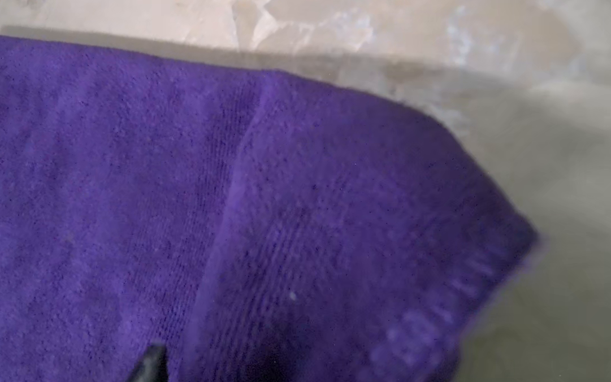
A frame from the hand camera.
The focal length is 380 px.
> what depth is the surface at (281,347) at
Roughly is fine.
It's about 3 inches away.
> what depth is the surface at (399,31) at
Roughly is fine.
It's about 4 inches away.
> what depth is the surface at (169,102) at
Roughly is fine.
It's about 5 inches away.
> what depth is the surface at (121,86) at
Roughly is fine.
It's about 5 inches away.
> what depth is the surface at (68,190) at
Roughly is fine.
It's about 5 inches away.
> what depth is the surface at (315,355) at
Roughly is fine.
It's about 3 inches away.
